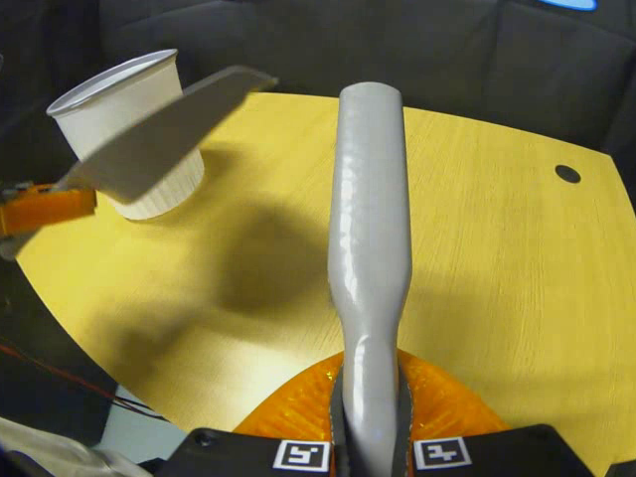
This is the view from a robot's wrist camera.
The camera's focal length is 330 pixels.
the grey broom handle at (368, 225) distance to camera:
11 centimeters
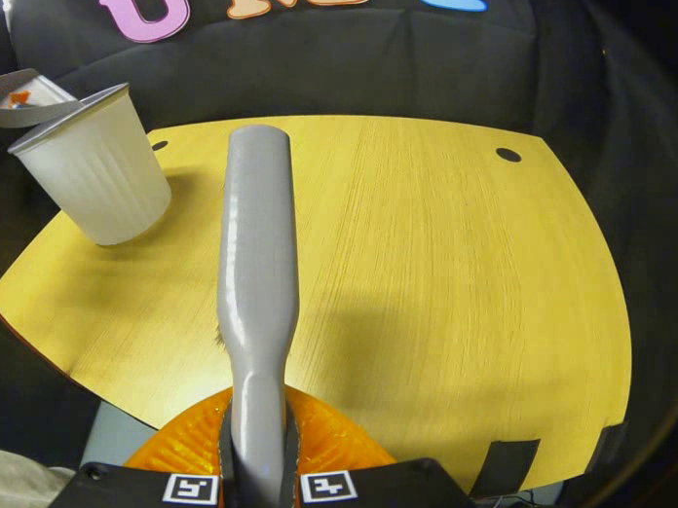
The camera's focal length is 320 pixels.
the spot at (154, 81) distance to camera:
61 centimeters
